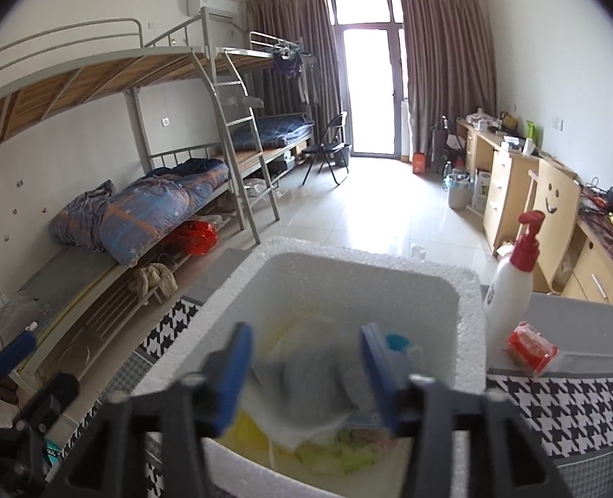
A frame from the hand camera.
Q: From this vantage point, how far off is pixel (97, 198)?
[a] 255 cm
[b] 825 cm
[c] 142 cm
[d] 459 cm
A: [c]
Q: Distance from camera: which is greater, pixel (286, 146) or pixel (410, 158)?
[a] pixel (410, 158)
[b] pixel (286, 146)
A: [a]
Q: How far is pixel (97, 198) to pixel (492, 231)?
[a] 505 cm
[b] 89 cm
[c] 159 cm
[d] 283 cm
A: [d]
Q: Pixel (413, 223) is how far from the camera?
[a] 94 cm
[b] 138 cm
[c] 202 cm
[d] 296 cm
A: [c]
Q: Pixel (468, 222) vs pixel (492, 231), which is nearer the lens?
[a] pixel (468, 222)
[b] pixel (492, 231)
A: [b]
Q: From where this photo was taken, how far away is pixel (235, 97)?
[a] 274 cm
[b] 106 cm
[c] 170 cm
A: [c]
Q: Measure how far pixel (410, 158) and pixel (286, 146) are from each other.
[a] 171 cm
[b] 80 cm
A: [a]
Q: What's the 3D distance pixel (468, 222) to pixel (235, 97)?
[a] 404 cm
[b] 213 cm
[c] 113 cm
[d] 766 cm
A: [b]
